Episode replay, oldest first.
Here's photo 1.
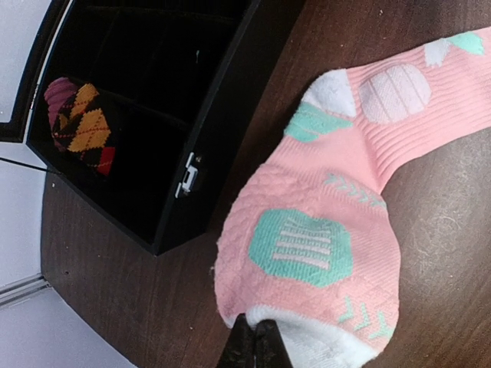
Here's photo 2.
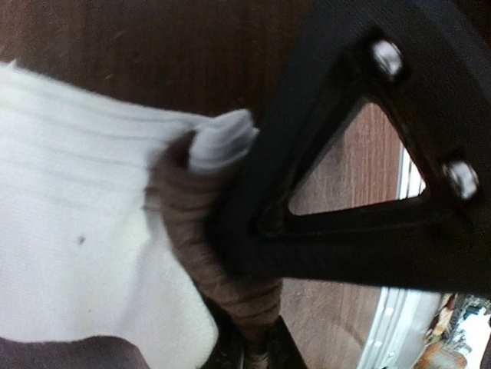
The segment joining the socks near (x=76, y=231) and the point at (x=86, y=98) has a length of 4cm.
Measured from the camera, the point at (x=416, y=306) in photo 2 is 28cm away.
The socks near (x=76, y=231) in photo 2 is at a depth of 6cm.
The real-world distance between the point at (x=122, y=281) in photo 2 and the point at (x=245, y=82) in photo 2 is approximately 8cm.
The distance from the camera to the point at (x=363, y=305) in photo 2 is 17cm.
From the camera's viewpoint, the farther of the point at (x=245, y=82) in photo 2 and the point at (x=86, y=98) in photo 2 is the point at (x=245, y=82) in photo 2.
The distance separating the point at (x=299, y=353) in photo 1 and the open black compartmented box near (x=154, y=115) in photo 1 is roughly 19cm.
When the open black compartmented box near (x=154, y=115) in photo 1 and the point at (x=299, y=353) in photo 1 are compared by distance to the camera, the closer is the point at (x=299, y=353) in photo 1.
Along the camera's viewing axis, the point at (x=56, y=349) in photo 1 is 30cm out.
